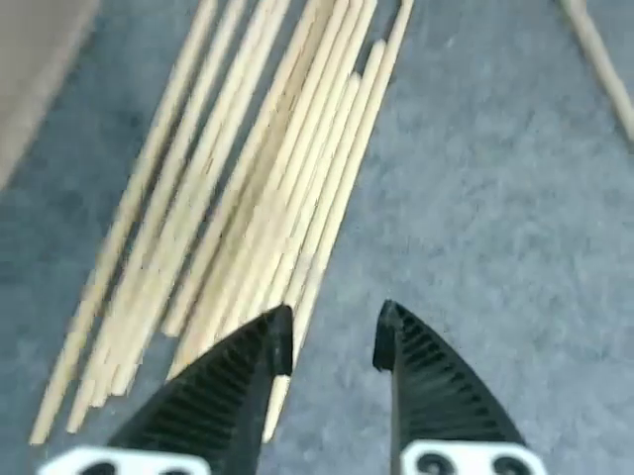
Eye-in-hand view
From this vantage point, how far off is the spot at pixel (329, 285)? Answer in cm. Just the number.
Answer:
18.4
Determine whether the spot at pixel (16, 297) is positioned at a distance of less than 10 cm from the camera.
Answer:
no
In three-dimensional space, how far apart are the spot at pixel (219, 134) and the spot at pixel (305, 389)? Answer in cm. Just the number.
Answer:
11.1
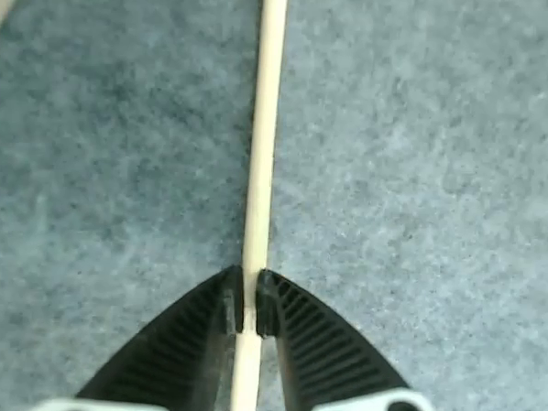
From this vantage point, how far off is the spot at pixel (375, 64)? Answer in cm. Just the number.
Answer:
13.3
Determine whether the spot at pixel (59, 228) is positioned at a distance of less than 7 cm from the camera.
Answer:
no
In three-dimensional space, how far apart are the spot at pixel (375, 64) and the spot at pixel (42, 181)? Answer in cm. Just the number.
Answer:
10.9
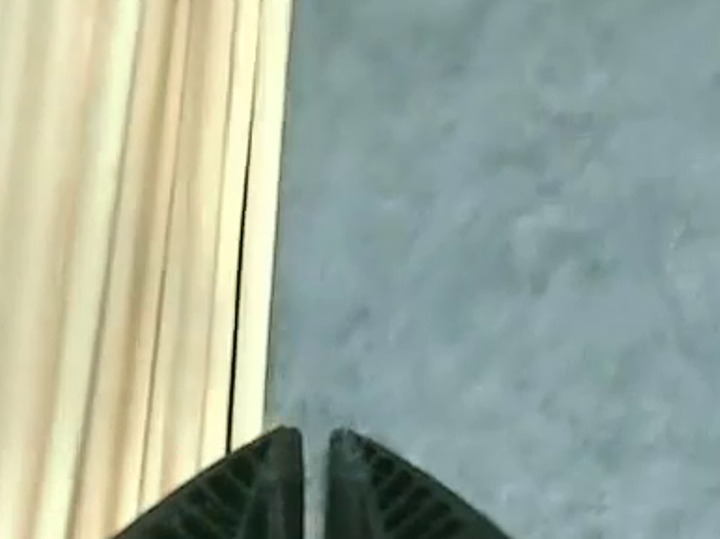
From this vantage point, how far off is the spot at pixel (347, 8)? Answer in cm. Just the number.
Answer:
16.8
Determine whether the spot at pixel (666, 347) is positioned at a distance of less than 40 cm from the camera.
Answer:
yes
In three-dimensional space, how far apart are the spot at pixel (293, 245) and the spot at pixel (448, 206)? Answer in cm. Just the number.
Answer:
3.2
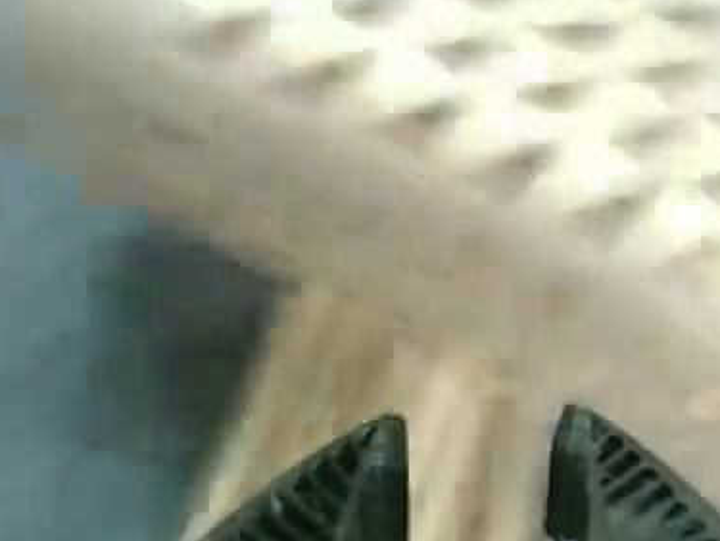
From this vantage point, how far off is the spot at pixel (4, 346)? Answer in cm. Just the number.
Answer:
18.8
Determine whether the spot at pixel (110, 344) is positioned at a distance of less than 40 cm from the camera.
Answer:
yes
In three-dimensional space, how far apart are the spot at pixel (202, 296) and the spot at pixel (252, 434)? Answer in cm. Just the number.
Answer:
3.3
